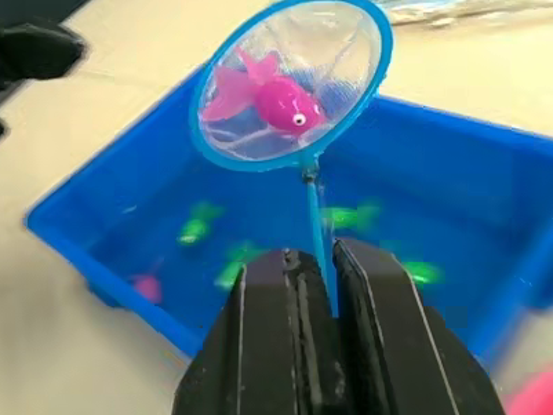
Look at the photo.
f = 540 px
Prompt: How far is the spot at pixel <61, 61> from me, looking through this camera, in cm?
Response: 27.7cm

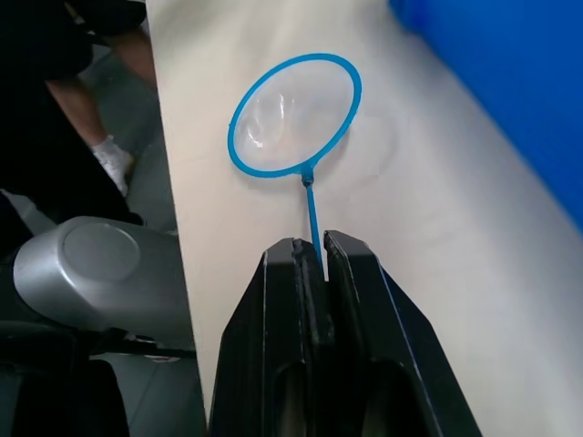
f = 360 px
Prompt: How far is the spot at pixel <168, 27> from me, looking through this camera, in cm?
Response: 31.3cm

